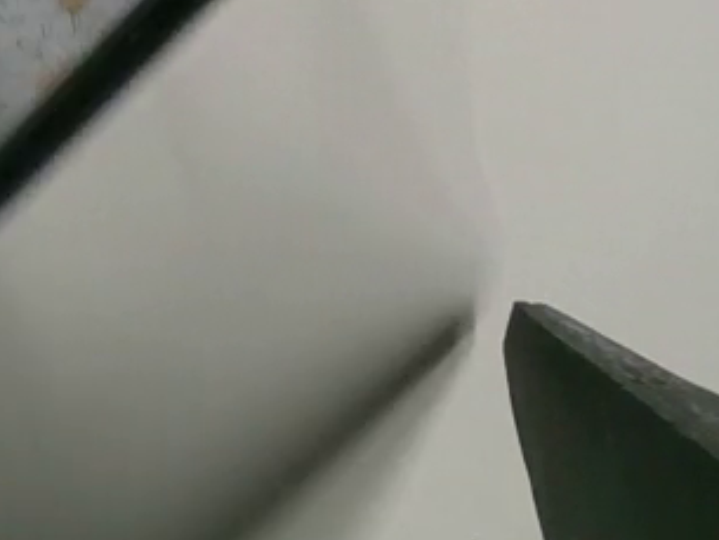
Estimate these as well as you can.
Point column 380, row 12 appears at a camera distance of 109 mm.
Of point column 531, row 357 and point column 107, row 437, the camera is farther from point column 531, row 357.
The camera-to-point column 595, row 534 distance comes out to 119 mm.
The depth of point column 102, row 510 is 104 mm.
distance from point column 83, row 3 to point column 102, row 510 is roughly 399 mm
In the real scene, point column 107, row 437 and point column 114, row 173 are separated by 28 mm, point to point.
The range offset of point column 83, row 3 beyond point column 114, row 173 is 372 mm.
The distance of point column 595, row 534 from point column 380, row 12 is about 63 mm.
